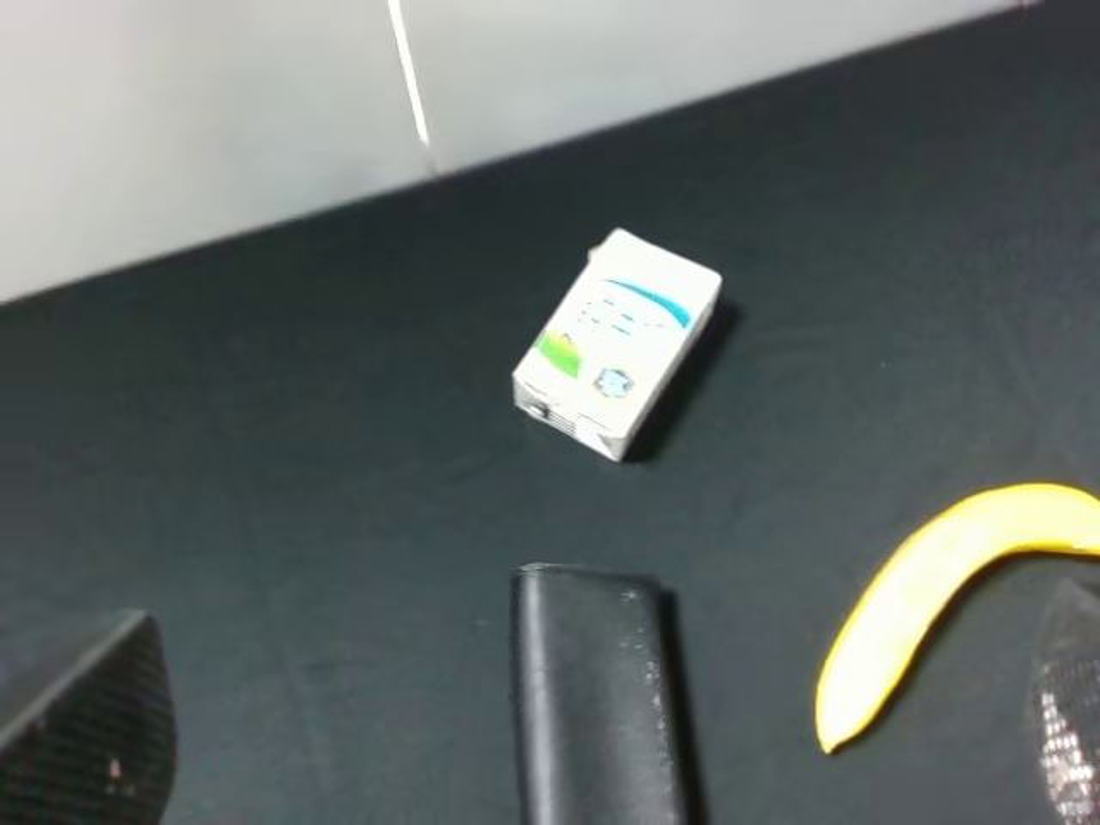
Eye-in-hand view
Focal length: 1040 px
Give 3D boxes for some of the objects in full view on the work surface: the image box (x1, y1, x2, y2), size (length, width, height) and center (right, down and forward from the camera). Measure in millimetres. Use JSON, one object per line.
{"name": "small white box", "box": [512, 230, 722, 461], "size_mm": [108, 68, 43], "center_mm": [36, -33, 552]}

